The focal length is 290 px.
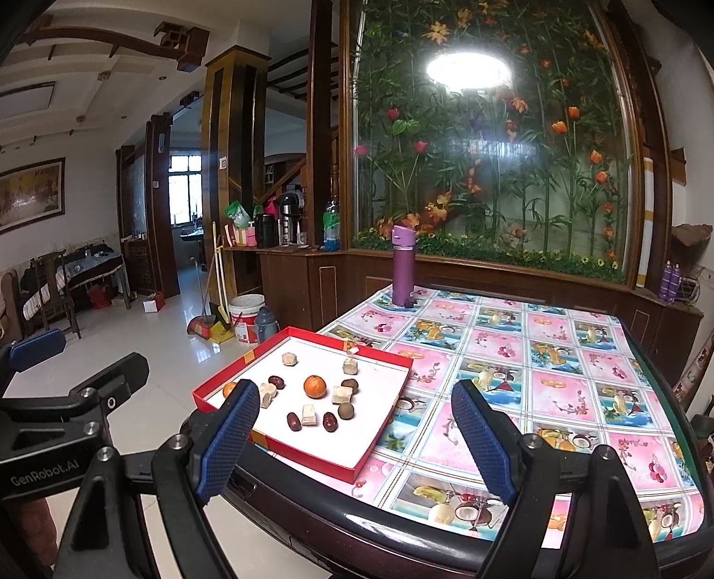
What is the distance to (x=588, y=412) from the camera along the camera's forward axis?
1.051ft

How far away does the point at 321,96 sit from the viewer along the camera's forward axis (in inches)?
63.46

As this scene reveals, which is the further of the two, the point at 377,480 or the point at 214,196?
the point at 214,196

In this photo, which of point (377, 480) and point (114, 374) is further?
point (377, 480)

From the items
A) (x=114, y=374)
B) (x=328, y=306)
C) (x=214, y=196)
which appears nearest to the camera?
(x=114, y=374)

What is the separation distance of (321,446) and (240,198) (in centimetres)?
222.3

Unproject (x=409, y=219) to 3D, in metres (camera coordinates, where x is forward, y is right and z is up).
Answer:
(1.587, 0.299, 0.403)

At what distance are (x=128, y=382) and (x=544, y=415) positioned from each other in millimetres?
486

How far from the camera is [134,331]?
218.1 cm

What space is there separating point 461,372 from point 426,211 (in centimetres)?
123.1

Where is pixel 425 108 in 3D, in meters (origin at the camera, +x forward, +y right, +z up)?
(1.379, 0.392, 1.050)

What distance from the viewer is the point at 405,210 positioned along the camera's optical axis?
5.281 feet

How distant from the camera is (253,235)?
6.274 ft

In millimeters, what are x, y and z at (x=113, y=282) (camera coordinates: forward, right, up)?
(2932, -3385, 147)

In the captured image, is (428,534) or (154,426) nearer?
(428,534)

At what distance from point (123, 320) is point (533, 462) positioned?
356.2cm

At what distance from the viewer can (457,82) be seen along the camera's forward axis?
1.257 m

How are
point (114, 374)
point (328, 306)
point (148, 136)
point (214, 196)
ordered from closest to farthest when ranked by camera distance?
point (114, 374) → point (328, 306) → point (214, 196) → point (148, 136)

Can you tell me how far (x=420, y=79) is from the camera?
1334 millimetres

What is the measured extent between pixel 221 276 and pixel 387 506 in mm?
2256

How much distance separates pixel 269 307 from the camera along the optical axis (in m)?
1.995

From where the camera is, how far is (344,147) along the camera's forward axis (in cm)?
161.1

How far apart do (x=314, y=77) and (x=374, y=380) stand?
192.9 cm
